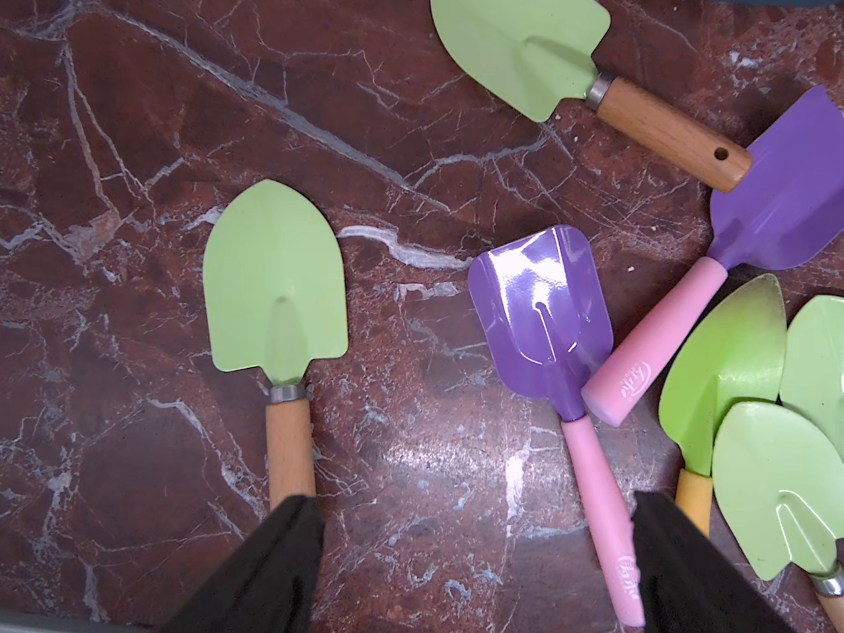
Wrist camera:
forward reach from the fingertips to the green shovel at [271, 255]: 16.0 cm
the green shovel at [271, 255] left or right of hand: Left
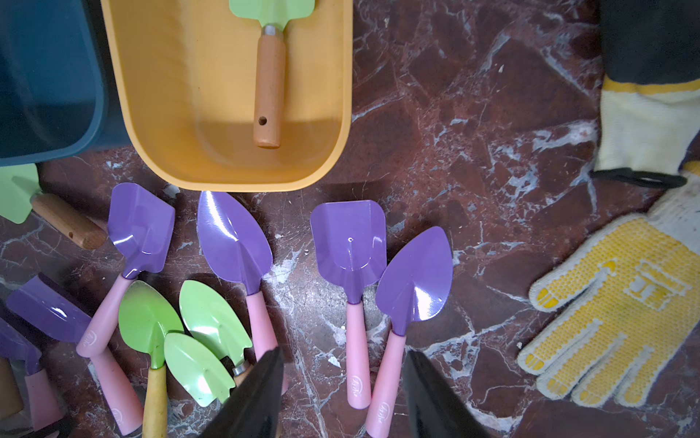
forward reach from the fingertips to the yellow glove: 10.4 cm
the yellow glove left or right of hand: Right
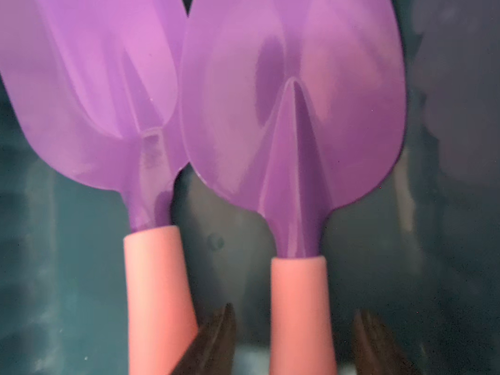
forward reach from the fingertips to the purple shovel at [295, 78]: 3.2 cm
